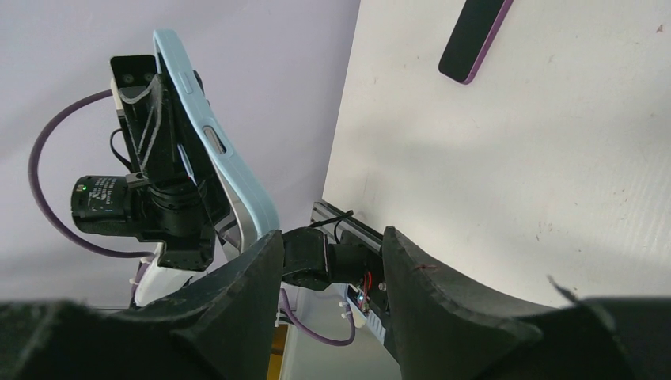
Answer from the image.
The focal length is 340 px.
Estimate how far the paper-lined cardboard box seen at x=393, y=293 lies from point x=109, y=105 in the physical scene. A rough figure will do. not in this picture
Which has more distance from the camera: point x=415, y=160 or point x=453, y=255? point x=415, y=160
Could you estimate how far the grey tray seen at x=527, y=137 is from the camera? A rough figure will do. not found
Estimate how far point x=510, y=328 lies from the blue case seen at x=214, y=150 in the physical scene. A rough figure will do. 15 cm
Judge whether point x=7, y=183 lies more than 100 cm away from the camera. nope
